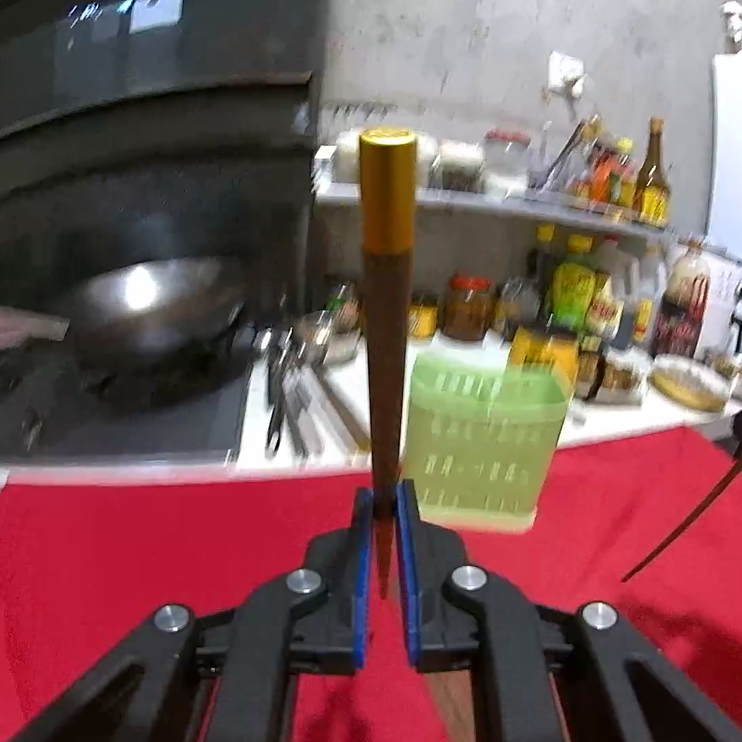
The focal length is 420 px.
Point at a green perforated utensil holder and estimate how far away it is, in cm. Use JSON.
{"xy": [481, 429], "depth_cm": 33.7}
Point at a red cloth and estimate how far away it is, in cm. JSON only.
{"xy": [60, 571], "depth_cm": 27.5}
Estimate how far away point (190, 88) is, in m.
0.514
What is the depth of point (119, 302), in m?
0.617
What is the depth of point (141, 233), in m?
0.646
